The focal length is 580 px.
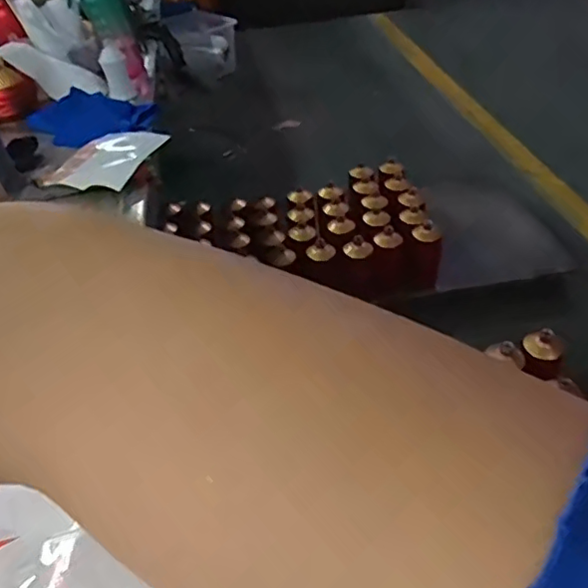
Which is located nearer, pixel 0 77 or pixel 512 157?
pixel 0 77

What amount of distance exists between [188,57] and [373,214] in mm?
1228

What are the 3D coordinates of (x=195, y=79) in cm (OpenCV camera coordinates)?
(-41.9, -91.7, 247.1)

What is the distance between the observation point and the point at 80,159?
0.989 metres

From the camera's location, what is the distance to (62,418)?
12.5 centimetres

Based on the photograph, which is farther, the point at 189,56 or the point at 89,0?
the point at 189,56

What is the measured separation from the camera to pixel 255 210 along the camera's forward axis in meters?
1.674

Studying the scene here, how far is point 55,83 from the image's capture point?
1.304m

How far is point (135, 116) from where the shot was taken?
113.9cm

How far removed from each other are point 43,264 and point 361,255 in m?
1.423

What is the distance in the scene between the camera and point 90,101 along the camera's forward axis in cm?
115.5

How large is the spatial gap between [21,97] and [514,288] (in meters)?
1.334

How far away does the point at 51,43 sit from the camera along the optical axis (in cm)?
130.4

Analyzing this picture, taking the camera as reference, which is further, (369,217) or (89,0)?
(369,217)

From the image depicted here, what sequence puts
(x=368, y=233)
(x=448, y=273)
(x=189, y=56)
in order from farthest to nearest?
(x=189, y=56)
(x=448, y=273)
(x=368, y=233)

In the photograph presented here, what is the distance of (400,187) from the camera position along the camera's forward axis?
180.7 centimetres

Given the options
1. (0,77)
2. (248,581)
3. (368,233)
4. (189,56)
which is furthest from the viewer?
(189,56)

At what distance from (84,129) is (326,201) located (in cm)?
82.1

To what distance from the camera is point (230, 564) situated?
0.383 ft

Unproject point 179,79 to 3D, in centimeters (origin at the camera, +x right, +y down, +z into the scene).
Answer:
(-48.9, -92.1, 248.2)

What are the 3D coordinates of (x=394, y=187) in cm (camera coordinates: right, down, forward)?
(31.5, -33.4, 182.2)

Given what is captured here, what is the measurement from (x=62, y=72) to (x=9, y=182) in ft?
1.593

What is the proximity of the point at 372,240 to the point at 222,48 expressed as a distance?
1.291 meters
